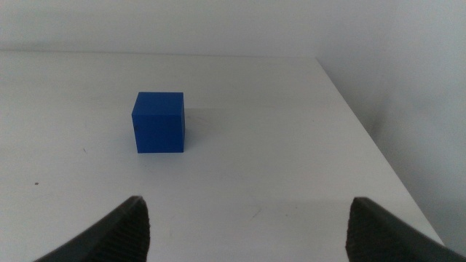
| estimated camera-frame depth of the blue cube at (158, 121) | 35.6 cm. |
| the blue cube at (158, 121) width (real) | 5.5 cm. |
